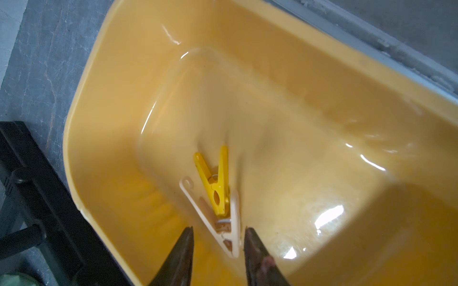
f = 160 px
- Which direction should the gripper move sideways to line up with the small yellow bin at column 204, row 74?
- left
- If the robot picked up the yellow clothespin at column 217, row 185, which way would it have to carry it in the image to reach the small yellow bin at column 204, row 74, down or up?
- up
- Hey, if I nudge the gripper 100 millimeters forward, are the fingertips going to end up short of the yellow clothespin at column 217, row 185? (Y/N)
- N
